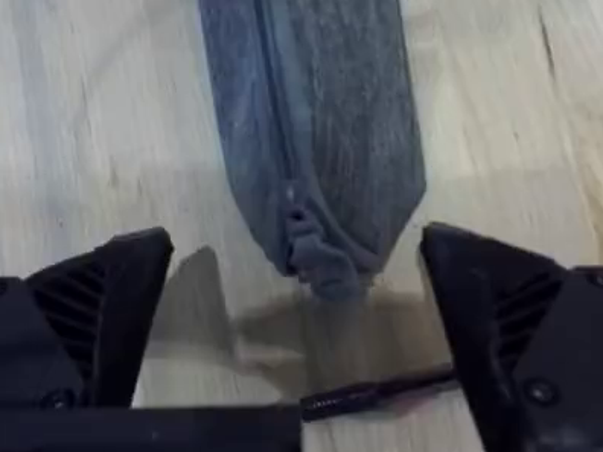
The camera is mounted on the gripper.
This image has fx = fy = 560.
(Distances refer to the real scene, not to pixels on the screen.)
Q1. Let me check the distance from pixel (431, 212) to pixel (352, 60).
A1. approx 9.1 cm

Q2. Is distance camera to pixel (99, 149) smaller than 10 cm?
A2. No.

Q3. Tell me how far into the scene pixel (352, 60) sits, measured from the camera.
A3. I'd estimate 19.0 cm.

